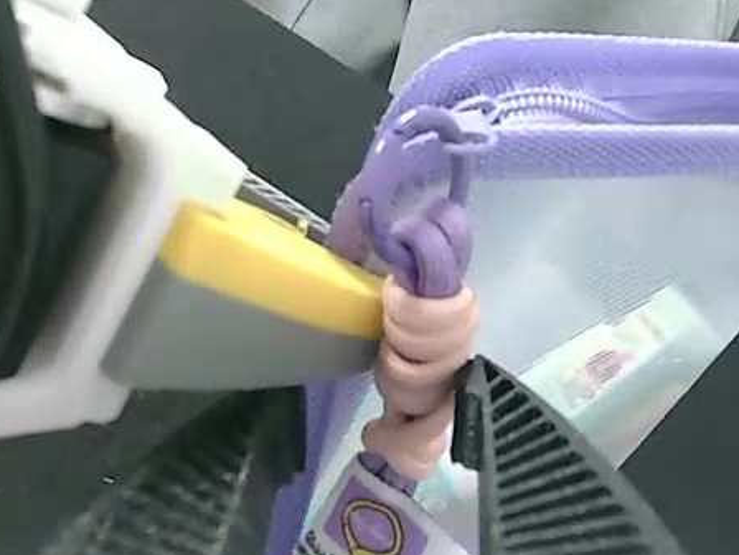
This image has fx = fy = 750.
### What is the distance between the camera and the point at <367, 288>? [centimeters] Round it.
13

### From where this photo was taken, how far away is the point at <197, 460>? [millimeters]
102

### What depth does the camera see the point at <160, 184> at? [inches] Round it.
3

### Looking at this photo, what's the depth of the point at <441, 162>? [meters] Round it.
0.13

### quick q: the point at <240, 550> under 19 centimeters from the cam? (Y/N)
Y.

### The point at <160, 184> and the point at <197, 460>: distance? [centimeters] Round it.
4

